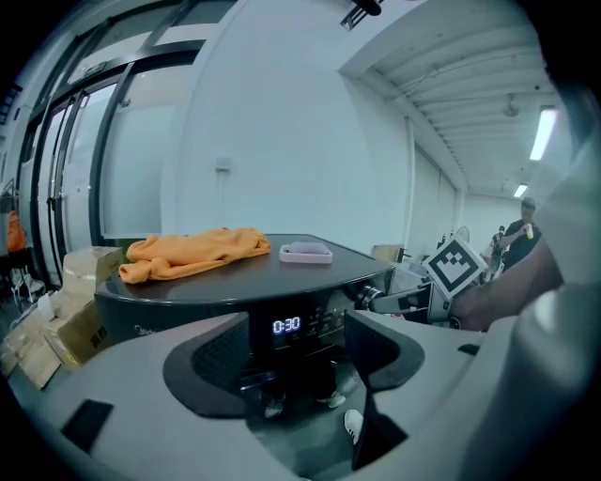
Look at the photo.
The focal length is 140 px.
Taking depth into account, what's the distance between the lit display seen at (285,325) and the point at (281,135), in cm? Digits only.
104.9

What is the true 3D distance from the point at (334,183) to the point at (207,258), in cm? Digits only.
103.8

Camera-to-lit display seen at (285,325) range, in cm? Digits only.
18.6

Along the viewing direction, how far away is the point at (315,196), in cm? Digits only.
100.4

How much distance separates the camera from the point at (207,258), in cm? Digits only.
23.1

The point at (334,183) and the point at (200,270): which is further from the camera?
point at (334,183)

